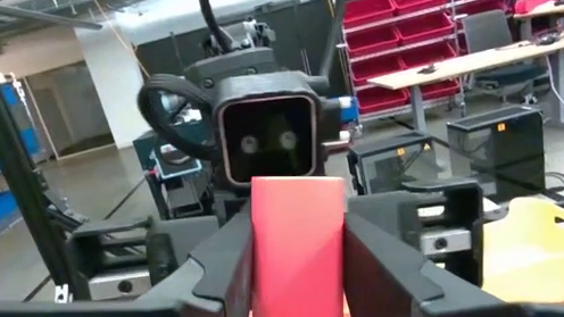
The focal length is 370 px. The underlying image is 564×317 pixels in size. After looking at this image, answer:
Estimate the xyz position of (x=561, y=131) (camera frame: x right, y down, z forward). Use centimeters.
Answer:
(225.9, -22.1, 309.8)

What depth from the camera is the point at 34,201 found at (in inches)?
20.20

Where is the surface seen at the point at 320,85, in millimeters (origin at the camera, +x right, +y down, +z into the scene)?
(18, -35, 179)

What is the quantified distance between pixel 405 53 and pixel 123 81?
357.7 cm

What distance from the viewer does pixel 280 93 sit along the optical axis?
0.525 ft

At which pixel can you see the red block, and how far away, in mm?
(296, 247), 91 mm

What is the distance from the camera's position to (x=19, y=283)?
2.674 m

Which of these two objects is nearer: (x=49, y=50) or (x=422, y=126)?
(x=422, y=126)

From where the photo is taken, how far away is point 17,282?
270.5cm

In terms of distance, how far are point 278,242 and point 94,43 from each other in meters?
5.509

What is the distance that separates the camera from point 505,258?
21.50 inches

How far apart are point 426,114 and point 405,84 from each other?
4.002 ft

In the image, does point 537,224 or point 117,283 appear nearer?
point 117,283

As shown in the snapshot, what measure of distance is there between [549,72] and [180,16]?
13.296 ft

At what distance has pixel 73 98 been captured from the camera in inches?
189.65

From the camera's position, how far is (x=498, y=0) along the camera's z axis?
12.527 feet

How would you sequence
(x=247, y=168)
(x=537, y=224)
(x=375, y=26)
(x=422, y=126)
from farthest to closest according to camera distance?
(x=375, y=26), (x=422, y=126), (x=537, y=224), (x=247, y=168)

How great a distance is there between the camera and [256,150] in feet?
0.558
